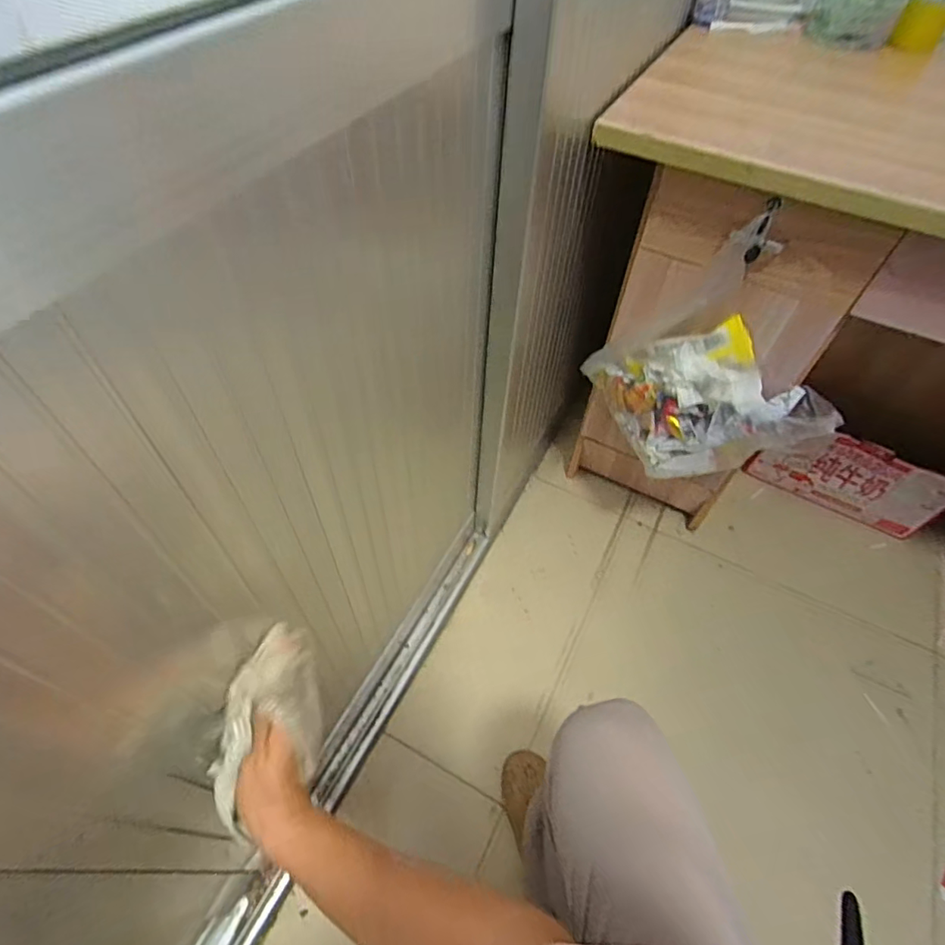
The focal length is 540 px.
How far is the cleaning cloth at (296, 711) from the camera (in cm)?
47.7
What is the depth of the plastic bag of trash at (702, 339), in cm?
76.2
